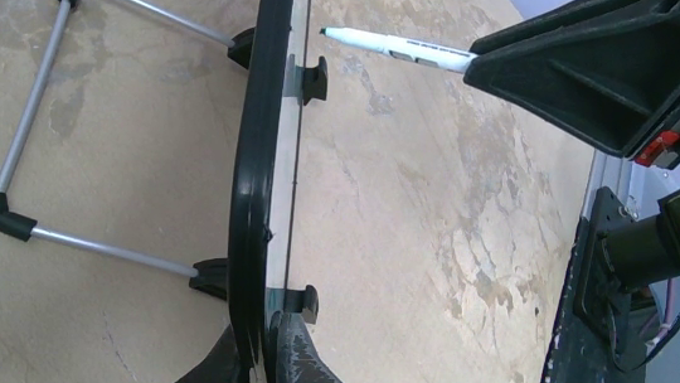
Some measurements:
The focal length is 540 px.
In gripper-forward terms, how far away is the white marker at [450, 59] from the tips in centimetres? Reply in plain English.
Along the tool axis, the white marker at [450, 59] sits beyond the tool tip by 15.2 cm.
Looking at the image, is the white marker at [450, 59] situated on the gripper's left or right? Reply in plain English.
From the hand's current position, the white marker at [450, 59] is to the right.
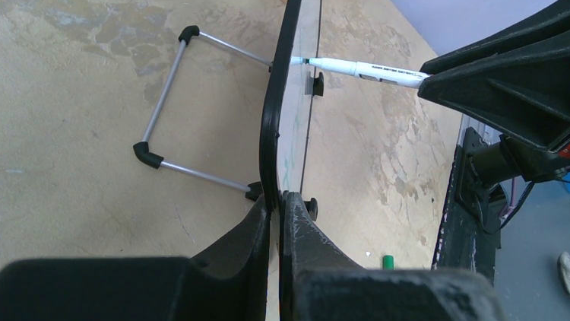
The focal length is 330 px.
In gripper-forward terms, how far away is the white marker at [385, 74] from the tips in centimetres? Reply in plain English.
Along the tool axis, the white marker at [385, 74] sits beyond the tool tip by 8.4 cm.
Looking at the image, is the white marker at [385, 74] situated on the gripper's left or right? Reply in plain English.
From the hand's current position, the white marker at [385, 74] is to the right.
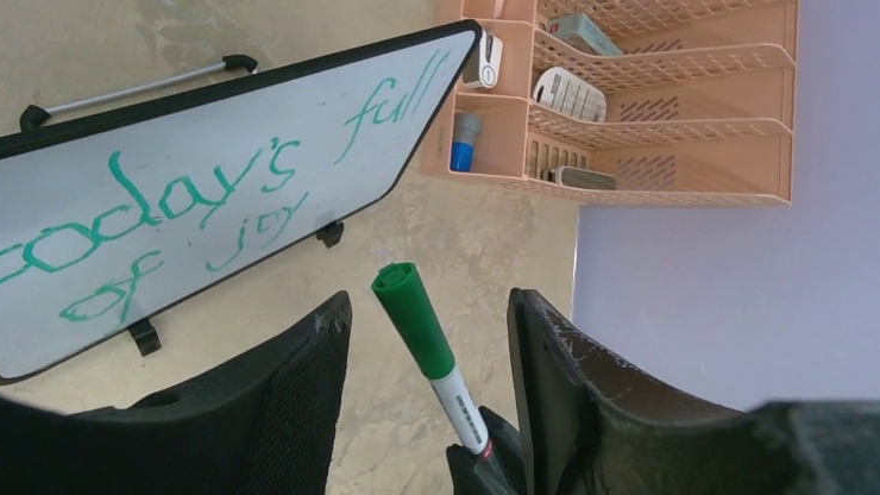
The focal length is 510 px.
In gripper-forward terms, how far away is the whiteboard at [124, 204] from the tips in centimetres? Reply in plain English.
Along the tool axis, the whiteboard at [124, 204] sits beyond the tool tip by 7.6 cm.
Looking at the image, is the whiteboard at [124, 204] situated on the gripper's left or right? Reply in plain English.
From the hand's current position, the whiteboard at [124, 204] is to the left.
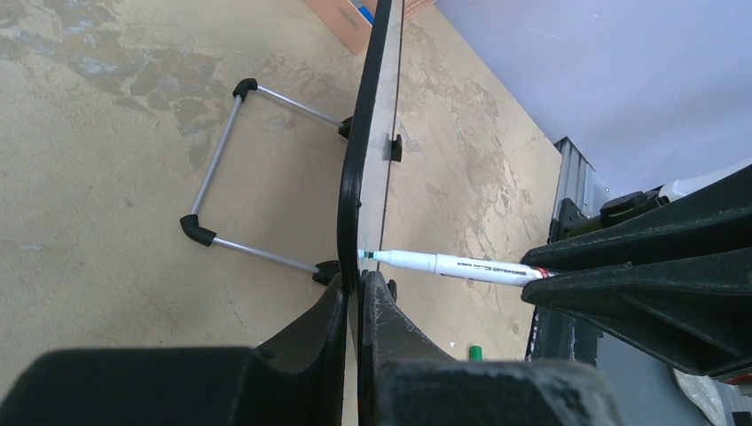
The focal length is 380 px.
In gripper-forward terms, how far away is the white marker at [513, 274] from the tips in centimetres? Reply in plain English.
Along the tool axis, the white marker at [513, 274] sits beyond the tool tip by 1.4 cm.
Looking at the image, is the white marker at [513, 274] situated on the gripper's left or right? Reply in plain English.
From the hand's current position, the white marker at [513, 274] is to the right.
